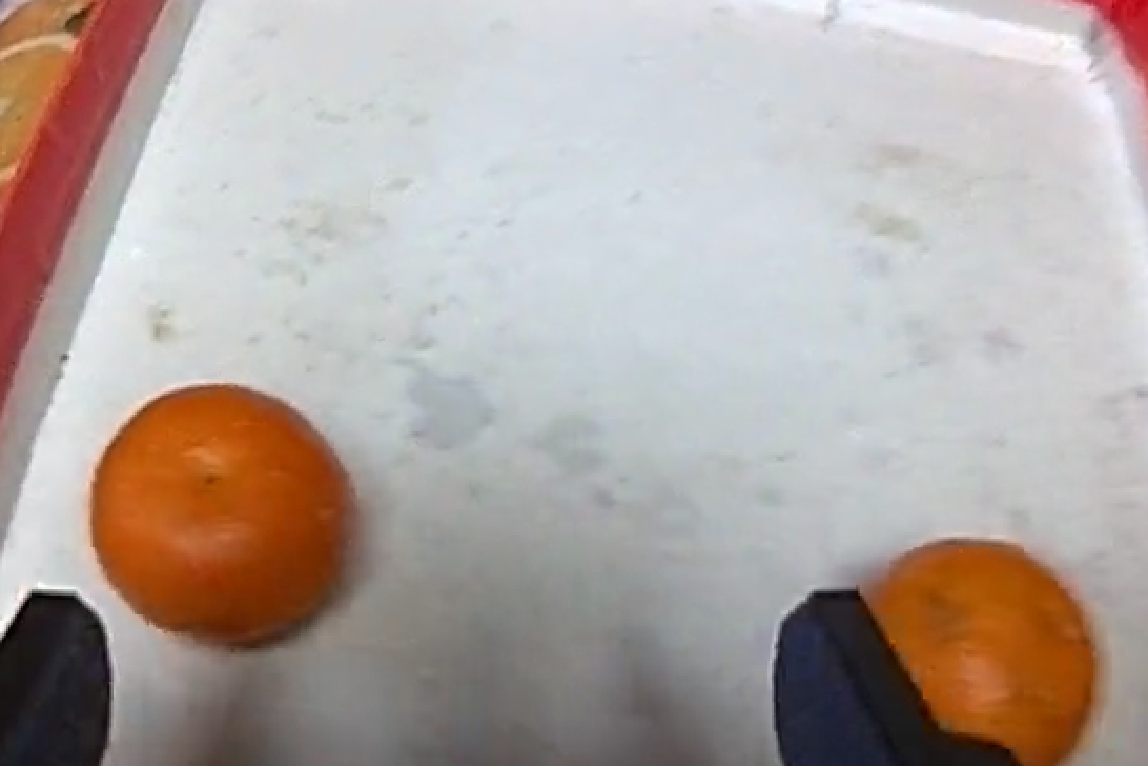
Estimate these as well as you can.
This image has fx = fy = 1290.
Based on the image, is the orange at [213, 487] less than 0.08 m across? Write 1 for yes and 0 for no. 1
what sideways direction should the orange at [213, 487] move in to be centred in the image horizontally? right
